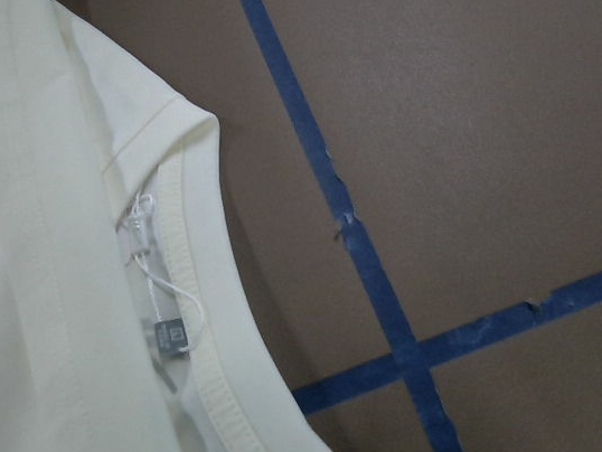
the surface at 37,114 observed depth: 24.8 centimetres
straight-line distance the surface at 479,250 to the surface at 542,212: 2.9 centimetres
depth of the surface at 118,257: 21.6 centimetres
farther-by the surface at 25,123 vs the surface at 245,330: 5.1 centimetres
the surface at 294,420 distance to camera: 18.2 centimetres
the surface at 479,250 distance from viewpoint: 19.7 centimetres
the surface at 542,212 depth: 19.8 centimetres
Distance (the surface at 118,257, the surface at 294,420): 9.8 centimetres
